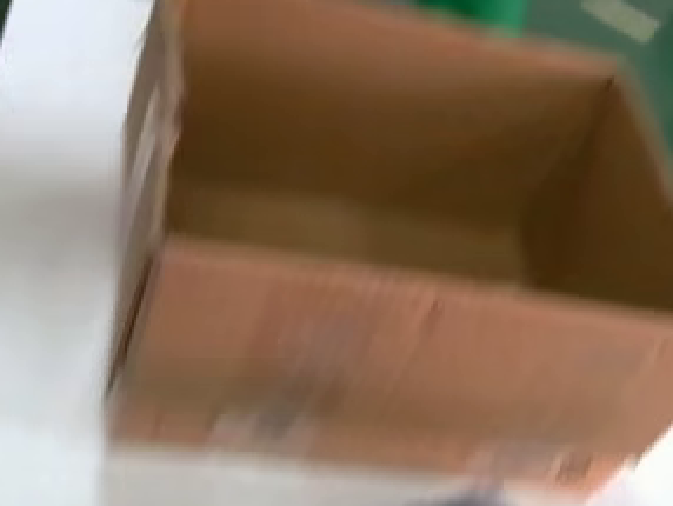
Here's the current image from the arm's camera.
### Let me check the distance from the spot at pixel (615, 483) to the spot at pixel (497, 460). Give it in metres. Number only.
0.110

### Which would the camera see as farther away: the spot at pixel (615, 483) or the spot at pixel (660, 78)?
spot at pixel (660, 78)

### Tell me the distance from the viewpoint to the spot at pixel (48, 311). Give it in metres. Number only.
0.551

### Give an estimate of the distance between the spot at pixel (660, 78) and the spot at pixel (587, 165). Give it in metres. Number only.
2.188

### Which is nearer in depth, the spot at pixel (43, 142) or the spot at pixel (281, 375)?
spot at pixel (281, 375)

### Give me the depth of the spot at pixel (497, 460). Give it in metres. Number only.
0.544

